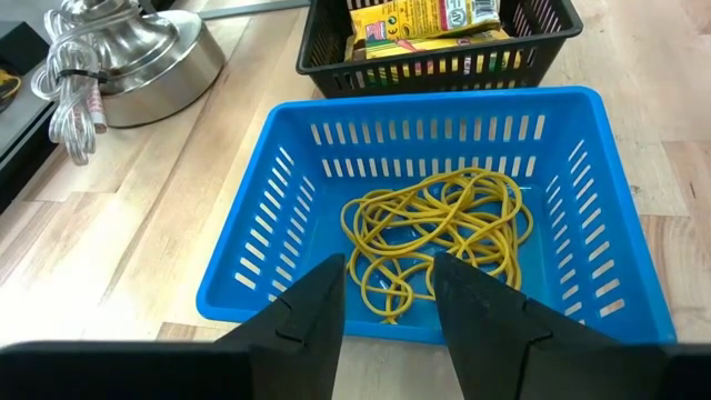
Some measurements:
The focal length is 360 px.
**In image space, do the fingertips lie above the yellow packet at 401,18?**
No

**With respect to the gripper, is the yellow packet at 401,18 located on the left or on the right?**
Right

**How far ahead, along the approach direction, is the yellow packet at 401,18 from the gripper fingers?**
~16.2cm

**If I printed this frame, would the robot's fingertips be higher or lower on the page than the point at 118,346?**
Higher

